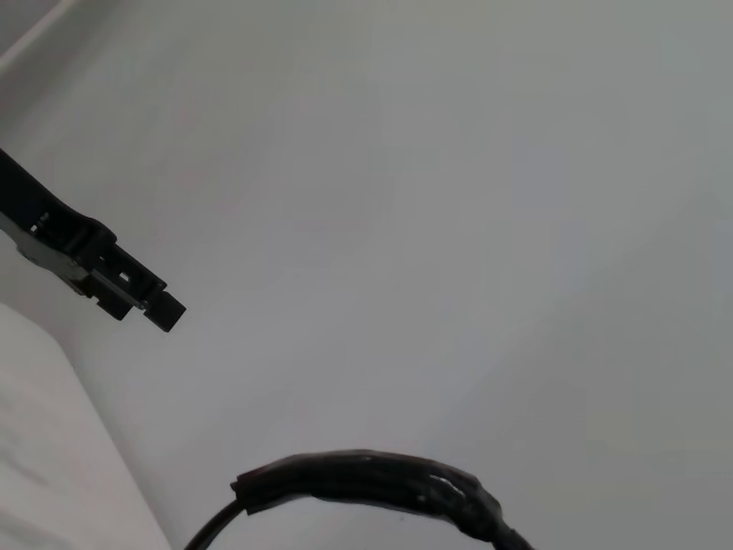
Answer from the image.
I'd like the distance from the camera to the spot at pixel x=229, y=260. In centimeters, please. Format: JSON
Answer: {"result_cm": 67.8}
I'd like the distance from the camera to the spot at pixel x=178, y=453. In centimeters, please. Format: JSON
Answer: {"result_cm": 59.4}
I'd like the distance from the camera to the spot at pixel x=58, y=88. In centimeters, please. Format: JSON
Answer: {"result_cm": 97.9}
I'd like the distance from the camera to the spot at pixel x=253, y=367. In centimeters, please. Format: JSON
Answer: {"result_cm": 60.1}
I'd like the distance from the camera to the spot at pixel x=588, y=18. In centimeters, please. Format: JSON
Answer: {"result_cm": 59.9}
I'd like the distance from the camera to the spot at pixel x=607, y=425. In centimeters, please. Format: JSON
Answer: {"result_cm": 44.1}
